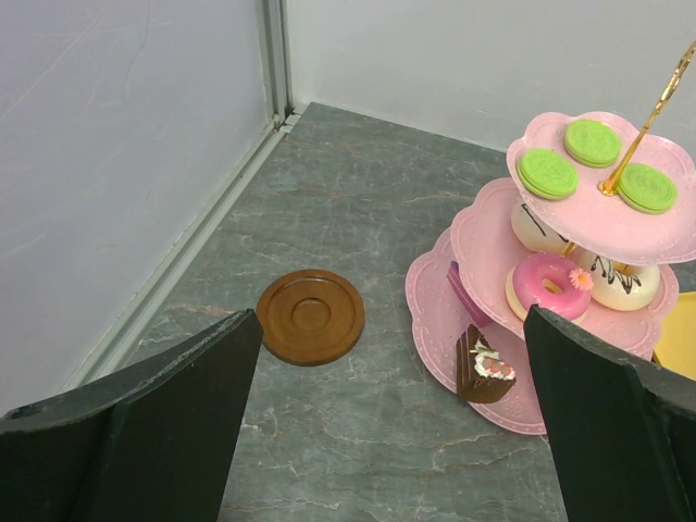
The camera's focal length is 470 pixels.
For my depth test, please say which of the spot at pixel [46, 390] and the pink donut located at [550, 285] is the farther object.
The spot at pixel [46, 390]
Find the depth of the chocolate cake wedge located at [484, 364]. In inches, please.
Around 16.1 inches
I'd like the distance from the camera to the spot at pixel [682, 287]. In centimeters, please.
Around 52.8 centimeters
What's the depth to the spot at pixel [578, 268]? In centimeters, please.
Around 36.8 centimeters
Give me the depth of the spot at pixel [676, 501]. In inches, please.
Around 2.6 inches
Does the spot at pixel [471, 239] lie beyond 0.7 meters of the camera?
Nope
